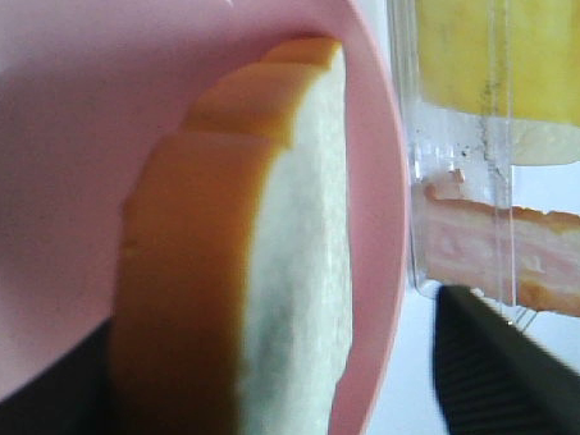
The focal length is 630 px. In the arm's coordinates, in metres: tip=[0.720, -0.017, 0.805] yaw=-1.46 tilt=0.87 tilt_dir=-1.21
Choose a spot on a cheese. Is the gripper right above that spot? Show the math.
Cheese: at (535, 47)
Going straight down, the gripper lands at: (97, 257)
Offset right in the image ≈ 0.143 m
Offset up in the image ≈ 0.057 m
Image right, in the arm's axes = (cos(yaw), sin(yaw)) = (cos(-1.46), sin(-1.46)) = (0.111, -0.994)
Image up, in the arm's axes = (-sin(yaw), cos(yaw)) = (0.994, 0.111)
Move = offset right × image right + offset up × image up = 0.143 × (0.111, -0.994) + 0.057 × (0.994, 0.111) = (0.073, -0.136) m
New position = tip + move = (0.720, -0.017) + (0.073, -0.136) = (0.793, -0.153) m
Distance to move = √(0.073² + (-0.136)²) = 0.154 m
Lined up (within 0.02 m)? 0.154 ≥ 0.02, so no
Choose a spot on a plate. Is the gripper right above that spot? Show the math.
Plate: at (63, 18)
Going straight down, the gripper lands at: (97, 257)
Offset right in the image ≈ -0.006 m
Offset up in the image ≈ 0.060 m
Image right, in the arm's axes = (cos(yaw), sin(yaw)) = (cos(-1.46), sin(-1.46)) = (0.111, -0.994)
Image up, in the arm's axes = (-sin(yaw), cos(yaw)) = (0.994, 0.111)
Move = offset right × image right + offset up × image up = -0.006 × (0.111, -0.994) + 0.060 × (0.994, 0.111) = (0.059, 0.013) m
New position = tip + move = (0.720, -0.017) + (0.059, 0.013) = (0.779, -0.004) m
Distance to move = √(0.059² + 0.013²) = 0.060 m
Lined up (within 0.02 m)? 0.060 ≥ 0.02, so no
